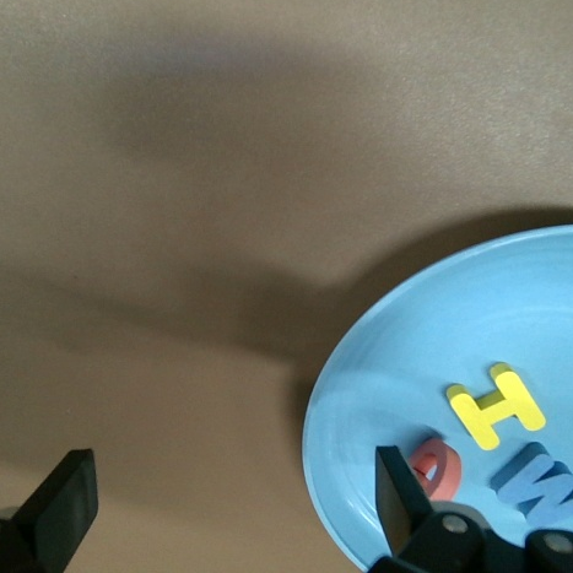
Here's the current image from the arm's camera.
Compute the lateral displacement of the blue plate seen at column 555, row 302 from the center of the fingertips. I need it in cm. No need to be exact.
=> right by 12cm
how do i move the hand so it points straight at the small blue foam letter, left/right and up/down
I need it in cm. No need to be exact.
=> right by 13cm and down by 4cm
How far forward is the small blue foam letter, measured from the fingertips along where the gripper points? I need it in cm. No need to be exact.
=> 4cm
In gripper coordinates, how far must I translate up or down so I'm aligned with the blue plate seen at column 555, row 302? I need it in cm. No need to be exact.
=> up by 5cm
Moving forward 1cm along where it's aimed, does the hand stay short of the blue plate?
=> yes
